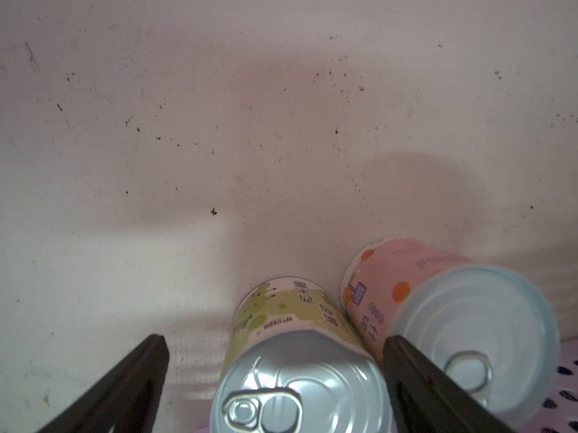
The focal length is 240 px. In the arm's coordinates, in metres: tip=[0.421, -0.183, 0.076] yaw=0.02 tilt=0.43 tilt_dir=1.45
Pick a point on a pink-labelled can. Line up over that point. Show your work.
Pink-labelled can: at (471, 313)
Going straight down, the gripper lands at: (273, 344)
Offset right in the image ~ 0.082 m
Offset up in the image ~ 0.010 m
Image right, in the arm's axes = (cos(yaw), sin(yaw)) = (cos(0.02), sin(0.02)) = (1.000, 0.020)
Image up, in the arm's axes = (-sin(yaw), cos(yaw)) = (-0.020, 1.000)
Move = offset right * image right + offset up * image up = 0.082 * (1.000, 0.020) + 0.010 * (-0.020, 1.000) = (0.082, 0.012) m
Goal = tip + move = (0.421, -0.183) + (0.082, 0.012) = (0.503, -0.171) m
Length of the move = sqrt(0.082**2 + 0.012**2) = 0.083 m
Lined up before the move (within 0.02 m)? 0.083 >= 0.02, so no
